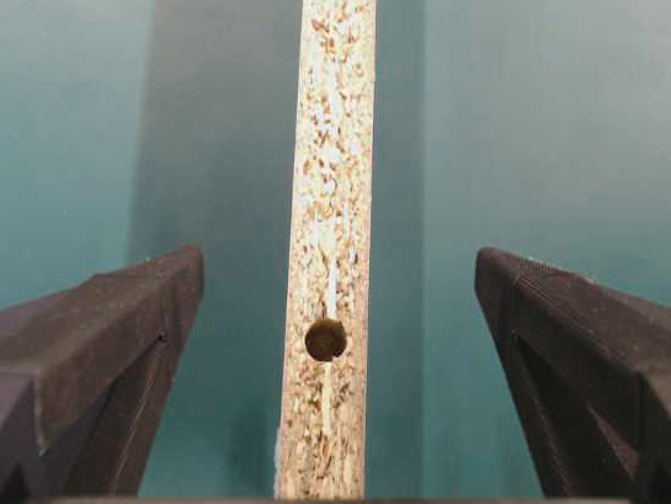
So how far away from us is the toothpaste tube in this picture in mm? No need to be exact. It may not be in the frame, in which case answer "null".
null
Point to the board. It may not be in the frame, in which case answer "null".
(333, 128)
